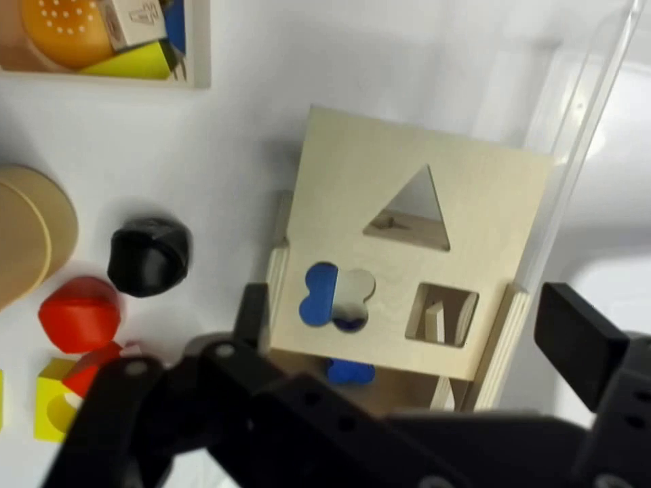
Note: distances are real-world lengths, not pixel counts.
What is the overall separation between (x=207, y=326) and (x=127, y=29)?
0.755ft

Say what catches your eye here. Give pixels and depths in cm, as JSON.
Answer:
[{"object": "box", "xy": [386, 271], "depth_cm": 26.0}]

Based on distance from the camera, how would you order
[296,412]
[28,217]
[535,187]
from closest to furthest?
[296,412] < [535,187] < [28,217]

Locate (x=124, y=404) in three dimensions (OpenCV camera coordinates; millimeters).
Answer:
(-39, 31, 95)

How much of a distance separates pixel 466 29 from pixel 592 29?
0.09 meters

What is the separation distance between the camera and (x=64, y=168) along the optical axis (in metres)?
0.36

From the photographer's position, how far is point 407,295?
264 mm

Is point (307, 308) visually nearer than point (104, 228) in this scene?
Yes

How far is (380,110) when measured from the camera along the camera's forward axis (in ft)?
1.20

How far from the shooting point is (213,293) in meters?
0.40

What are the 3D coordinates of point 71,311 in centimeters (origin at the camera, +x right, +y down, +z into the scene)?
(-18.5, 4.9, 35.5)

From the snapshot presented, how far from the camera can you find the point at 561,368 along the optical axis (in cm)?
14.6

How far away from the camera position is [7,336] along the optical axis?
0.41 m

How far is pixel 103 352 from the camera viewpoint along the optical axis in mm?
392

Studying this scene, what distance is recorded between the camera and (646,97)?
0.37 meters

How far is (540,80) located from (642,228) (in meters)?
0.15

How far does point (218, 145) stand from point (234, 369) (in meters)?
0.28

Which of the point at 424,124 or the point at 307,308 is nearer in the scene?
the point at 307,308
